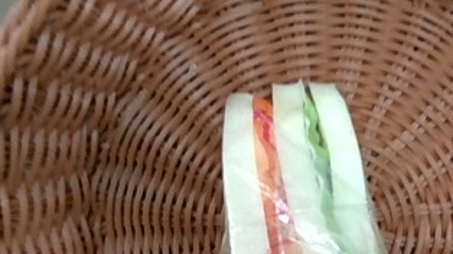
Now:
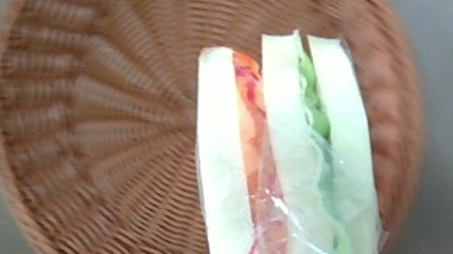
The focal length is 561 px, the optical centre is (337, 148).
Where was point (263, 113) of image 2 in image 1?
moved
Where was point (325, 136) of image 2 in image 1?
moved
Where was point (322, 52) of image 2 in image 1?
moved
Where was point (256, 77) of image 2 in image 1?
moved
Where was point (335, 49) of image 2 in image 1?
moved
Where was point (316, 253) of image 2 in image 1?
moved
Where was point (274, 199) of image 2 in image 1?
moved
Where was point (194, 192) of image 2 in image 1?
out of view
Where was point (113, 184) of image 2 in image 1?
out of view
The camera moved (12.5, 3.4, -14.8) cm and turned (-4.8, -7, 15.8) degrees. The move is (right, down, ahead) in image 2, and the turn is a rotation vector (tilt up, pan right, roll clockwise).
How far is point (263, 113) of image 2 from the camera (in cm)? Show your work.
Same point in image 1: it moved, so can't triangulate
Depth ≈ 15.5 cm
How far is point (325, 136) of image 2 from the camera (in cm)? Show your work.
Same point in image 1: it moved, so can't triangulate
Depth ≈ 15.0 cm
